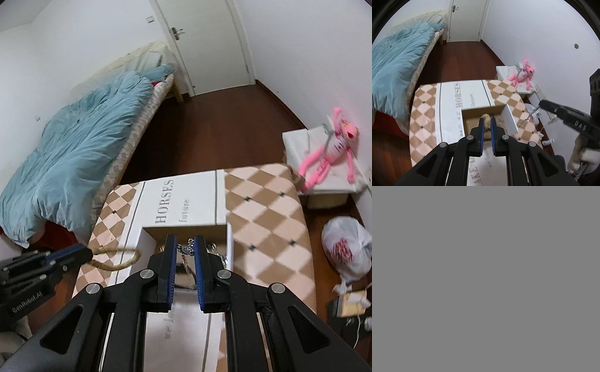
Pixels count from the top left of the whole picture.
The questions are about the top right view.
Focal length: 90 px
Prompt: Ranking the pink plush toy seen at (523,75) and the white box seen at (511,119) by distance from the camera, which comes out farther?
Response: The pink plush toy.

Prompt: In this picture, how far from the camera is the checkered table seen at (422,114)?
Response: 294 mm.

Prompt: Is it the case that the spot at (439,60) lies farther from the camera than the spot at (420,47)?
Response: Yes.

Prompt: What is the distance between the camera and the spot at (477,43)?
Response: 2035 mm.

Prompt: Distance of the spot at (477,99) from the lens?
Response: 405 mm.

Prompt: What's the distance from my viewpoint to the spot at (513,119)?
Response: 295 mm.

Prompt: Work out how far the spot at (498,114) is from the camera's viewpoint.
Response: 377 mm.

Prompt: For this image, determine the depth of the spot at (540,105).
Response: 150 mm.

